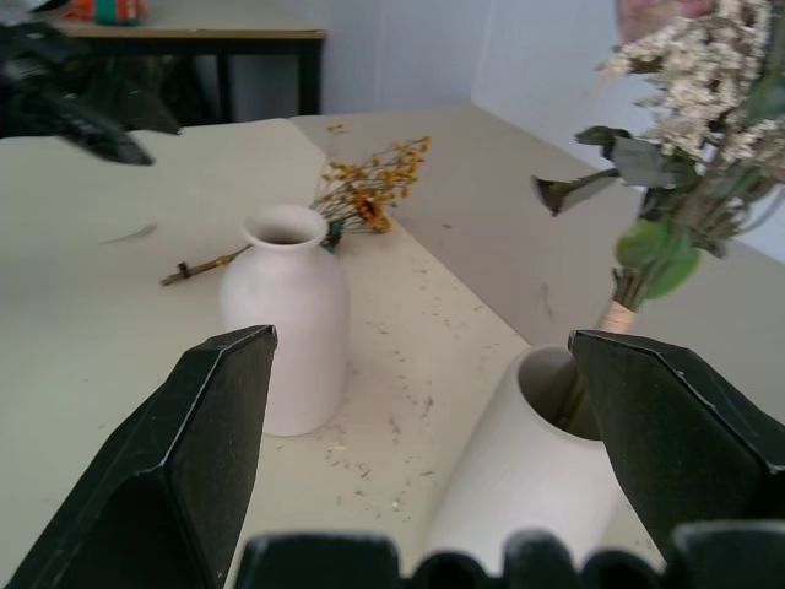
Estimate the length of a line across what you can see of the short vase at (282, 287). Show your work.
True size ≈ 14.7 cm
Edges: (271, 207), (303, 433)
Apparent size = √((303 − 271)² + (433 − 207)²) = 228 px
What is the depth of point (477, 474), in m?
0.22
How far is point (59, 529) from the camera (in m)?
0.05
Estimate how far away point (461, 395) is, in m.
0.37
